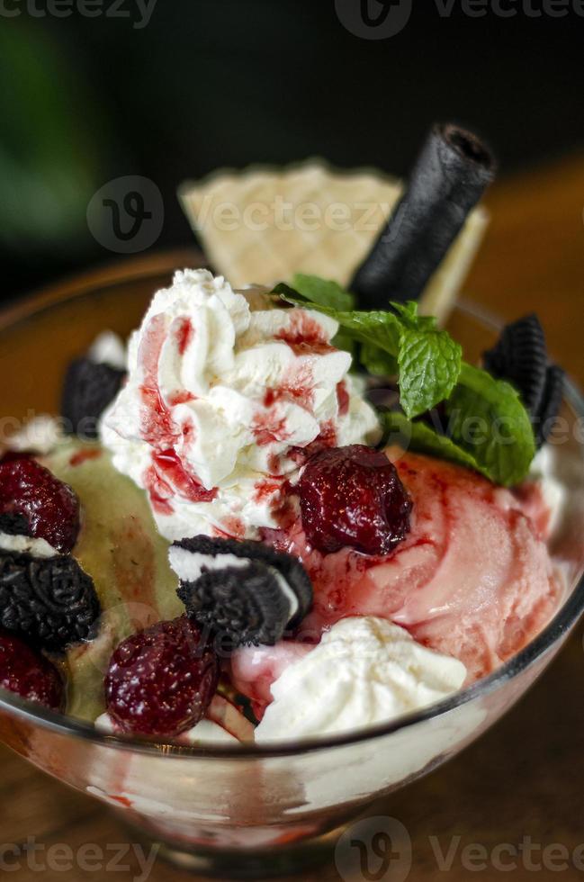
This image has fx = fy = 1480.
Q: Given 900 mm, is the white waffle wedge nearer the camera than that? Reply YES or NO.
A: YES
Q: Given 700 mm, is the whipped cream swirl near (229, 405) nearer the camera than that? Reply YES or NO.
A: YES
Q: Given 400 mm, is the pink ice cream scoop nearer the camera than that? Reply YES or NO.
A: YES
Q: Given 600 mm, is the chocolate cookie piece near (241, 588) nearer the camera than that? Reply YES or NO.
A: YES
